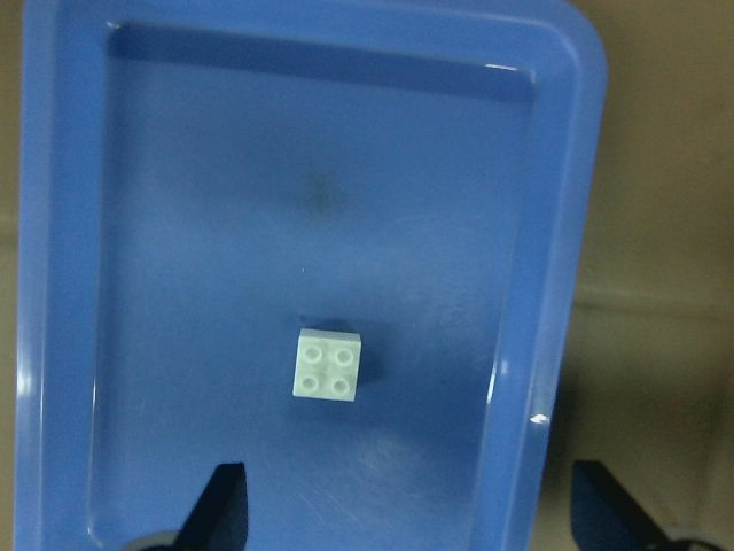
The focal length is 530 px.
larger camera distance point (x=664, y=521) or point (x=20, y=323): point (x=664, y=521)
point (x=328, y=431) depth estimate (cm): 29.9
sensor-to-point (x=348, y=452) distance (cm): 30.2
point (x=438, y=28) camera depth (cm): 25.9
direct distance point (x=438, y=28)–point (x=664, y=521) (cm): 31.2
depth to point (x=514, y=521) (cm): 28.2
